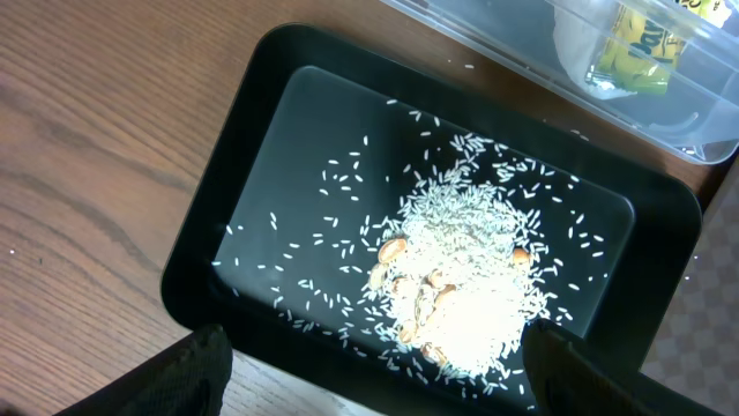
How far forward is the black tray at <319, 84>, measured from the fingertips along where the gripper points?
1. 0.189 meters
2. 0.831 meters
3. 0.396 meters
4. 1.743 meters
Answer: 1
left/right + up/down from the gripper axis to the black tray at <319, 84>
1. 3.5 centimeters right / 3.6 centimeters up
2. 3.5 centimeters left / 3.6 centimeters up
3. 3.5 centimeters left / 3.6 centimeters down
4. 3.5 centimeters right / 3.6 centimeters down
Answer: 2
